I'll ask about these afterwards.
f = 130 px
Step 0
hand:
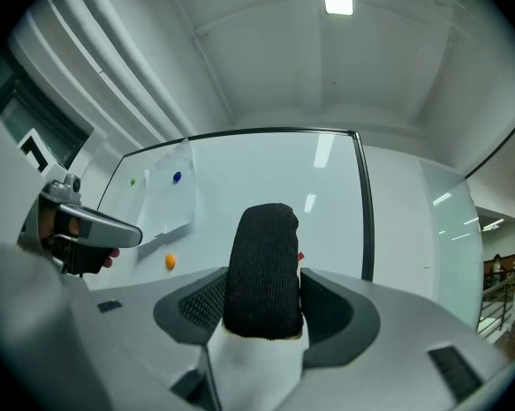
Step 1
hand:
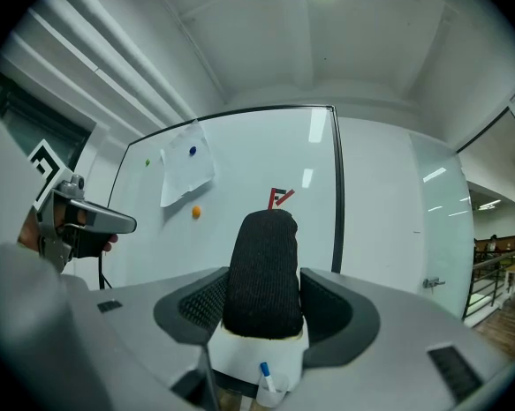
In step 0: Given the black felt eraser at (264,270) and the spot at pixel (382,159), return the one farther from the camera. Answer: the spot at pixel (382,159)
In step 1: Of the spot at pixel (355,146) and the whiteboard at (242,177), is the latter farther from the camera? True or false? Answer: false
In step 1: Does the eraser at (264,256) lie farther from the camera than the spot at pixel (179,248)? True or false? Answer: false
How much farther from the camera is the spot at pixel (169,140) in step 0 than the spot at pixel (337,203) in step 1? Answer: 58.0 cm
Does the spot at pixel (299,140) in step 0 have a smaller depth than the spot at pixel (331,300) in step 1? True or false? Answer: false
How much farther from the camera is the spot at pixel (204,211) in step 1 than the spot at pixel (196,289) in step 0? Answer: 30.0 cm
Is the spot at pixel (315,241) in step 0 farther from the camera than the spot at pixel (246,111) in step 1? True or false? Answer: false
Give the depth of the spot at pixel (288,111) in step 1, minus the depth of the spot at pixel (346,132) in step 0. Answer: 10.0 cm
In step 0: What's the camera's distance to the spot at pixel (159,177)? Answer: 38.2 cm
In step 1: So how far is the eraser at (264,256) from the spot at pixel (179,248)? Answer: 36.6 cm
